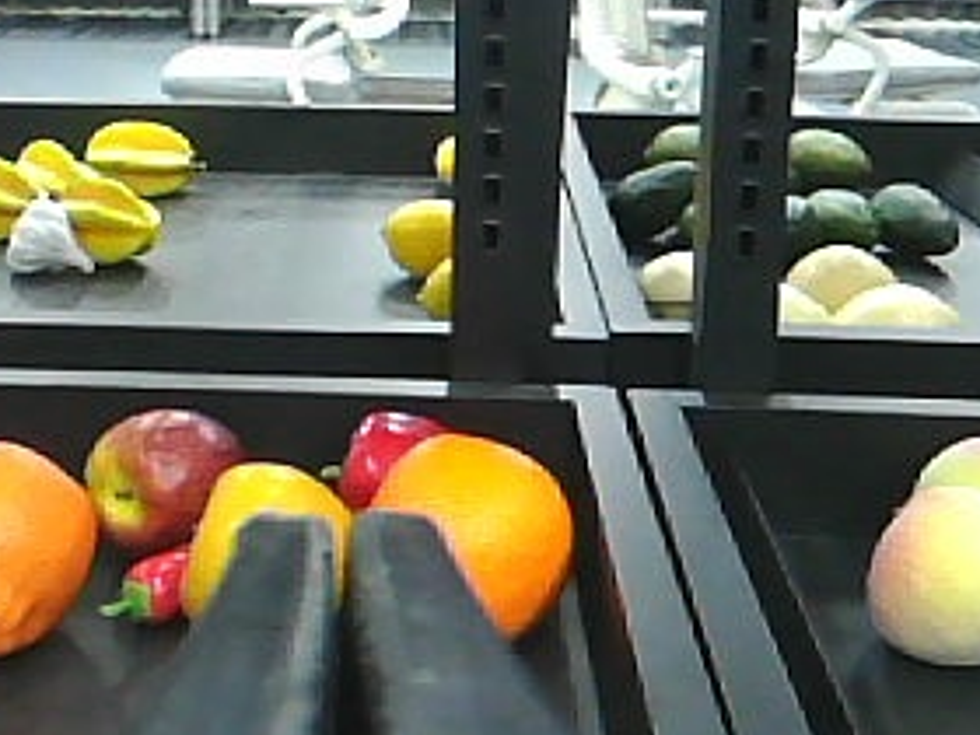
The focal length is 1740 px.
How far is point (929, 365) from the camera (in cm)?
97.0
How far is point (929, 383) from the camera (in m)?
0.97
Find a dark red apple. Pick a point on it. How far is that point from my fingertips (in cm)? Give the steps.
Where the fingertips would meet: at (344, 637), depth ≈ 12.0 cm
Dark red apple: at (152, 470), depth ≈ 81.4 cm
Forward = object depth − fingertip depth = 81.4 − 12.0 = 69.4 cm
Right of the fingertips ≈ -8.9 cm
Down from the fingertips ≈ 9.5 cm
Straight-line distance = √(forward² + right² + down²) = √(69.4² + (-8.9)² + 9.5²) = 70.6 cm
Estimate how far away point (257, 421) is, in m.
0.89
